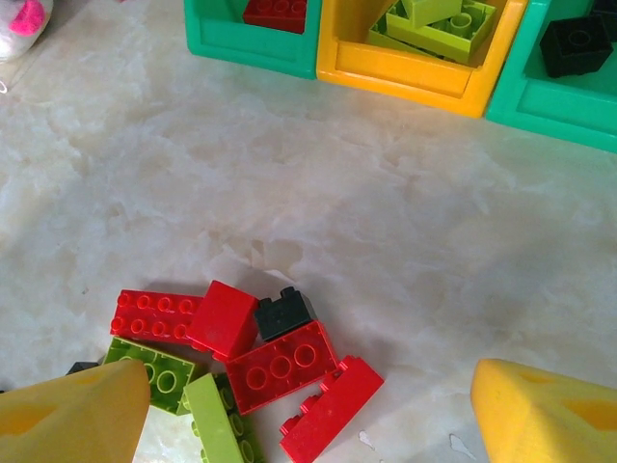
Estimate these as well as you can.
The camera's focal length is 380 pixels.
Does the small black square brick at (x=575, y=45) fall inside the left half of the frame? no
Would the NumPy slice img[:, :img.shape[1] // 2] include the part of the orange bin at (x=431, y=81)? no
